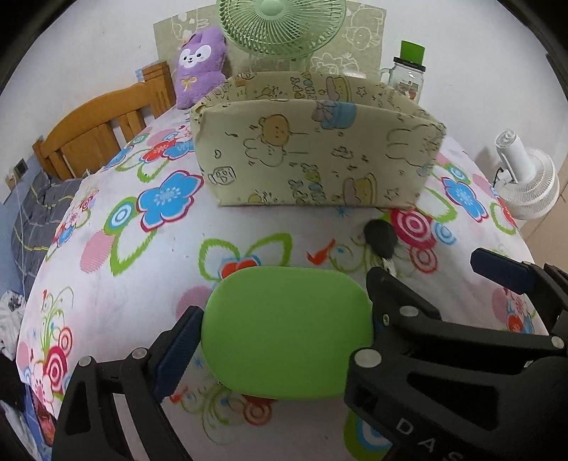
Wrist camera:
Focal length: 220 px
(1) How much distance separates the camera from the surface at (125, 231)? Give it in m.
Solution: 0.189m or so.
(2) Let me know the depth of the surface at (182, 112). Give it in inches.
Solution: Its depth is about 15.8in.
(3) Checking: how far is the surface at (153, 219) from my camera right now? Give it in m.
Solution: The surface at (153, 219) sits about 0.197m away.
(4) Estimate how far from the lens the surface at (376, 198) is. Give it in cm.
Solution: About 18.2cm.
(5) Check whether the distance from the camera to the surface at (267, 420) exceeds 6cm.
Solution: Yes.
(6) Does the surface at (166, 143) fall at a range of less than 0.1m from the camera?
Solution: No.
